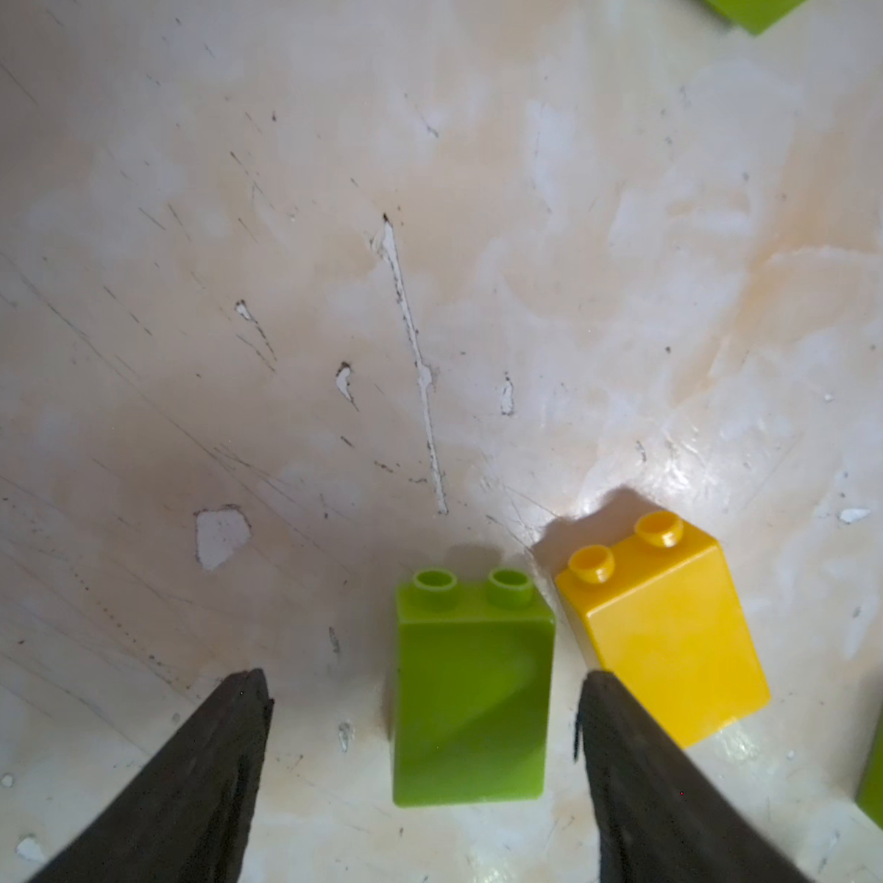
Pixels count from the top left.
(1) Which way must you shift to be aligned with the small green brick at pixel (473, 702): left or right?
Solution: right
